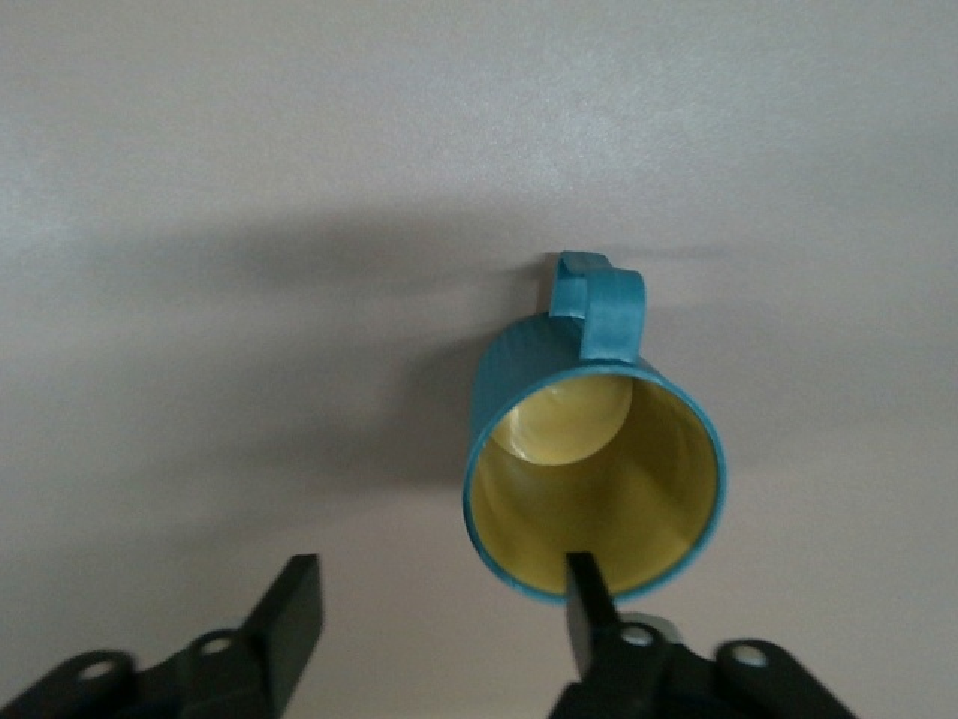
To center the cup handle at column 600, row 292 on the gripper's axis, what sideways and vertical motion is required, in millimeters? 46 mm right; 79 mm up.
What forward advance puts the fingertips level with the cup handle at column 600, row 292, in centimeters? Roughly 1.7 cm.
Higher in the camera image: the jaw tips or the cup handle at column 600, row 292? The cup handle at column 600, row 292.
